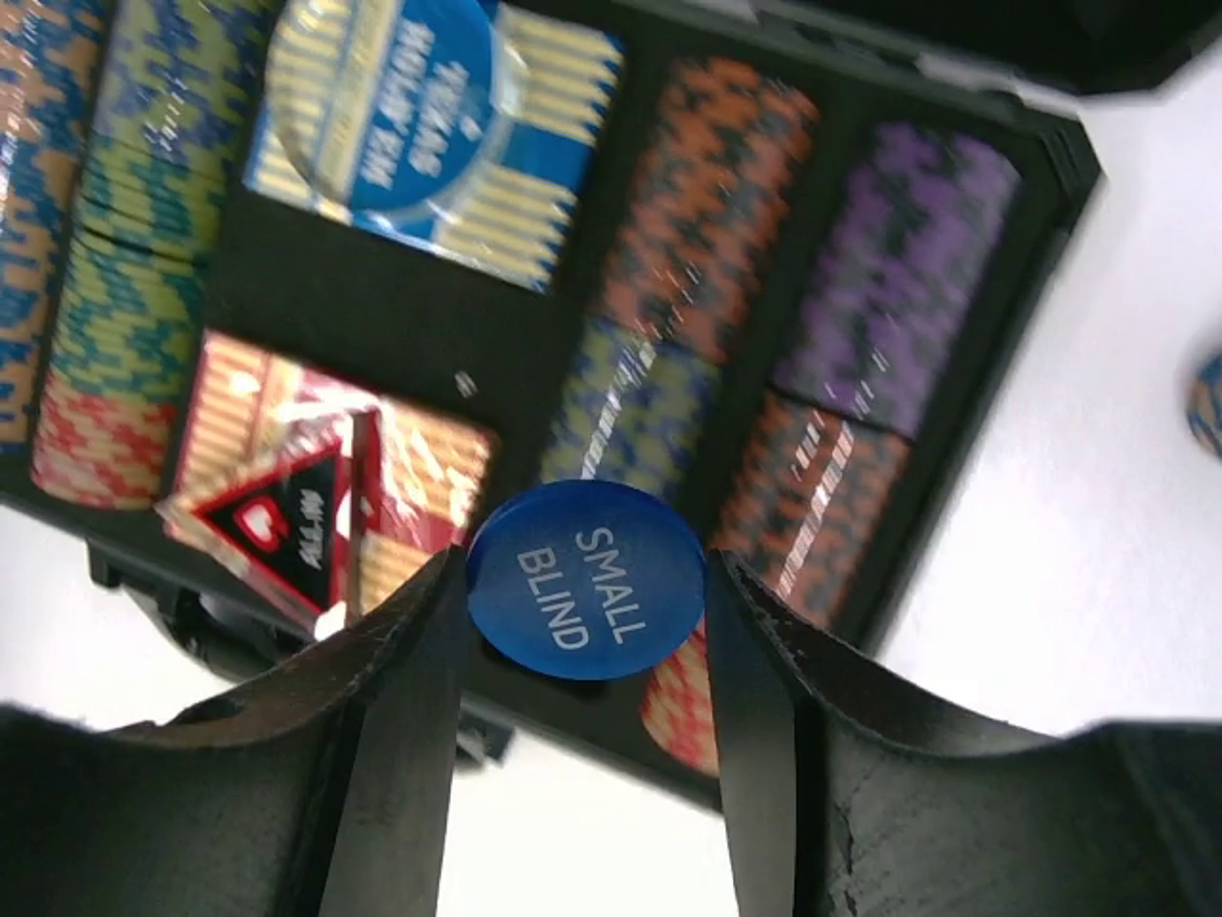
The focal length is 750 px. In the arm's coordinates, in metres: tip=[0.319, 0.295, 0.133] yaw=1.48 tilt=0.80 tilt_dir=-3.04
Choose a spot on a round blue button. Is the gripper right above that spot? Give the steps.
Round blue button: pixel (583, 568)
Going straight down, the gripper lands at: (592, 566)
Gap right in the picture ≈ -0.001 m
Gap up in the picture ≈ 0.001 m
Picture right, in the arm's axes = (cos(yaw), sin(yaw)) = (cos(1.48), sin(1.48)) = (0.091, 0.996)
Picture up, in the arm's axes = (-sin(yaw), cos(yaw)) = (-0.996, 0.091)
Move = gap right · picture right + gap up · picture up = -0.001 · (0.091, 0.996) + 0.001 · (-0.996, 0.091) = (-0.001, -0.001) m
New position = tip + move = (0.319, 0.295) + (-0.001, -0.001) = (0.318, 0.294) m
Distance to move = √((-0.001)² + (-0.001)²) = 0.001 m
Lined up (within 0.02 m)? 0.001 < 0.02, so yes
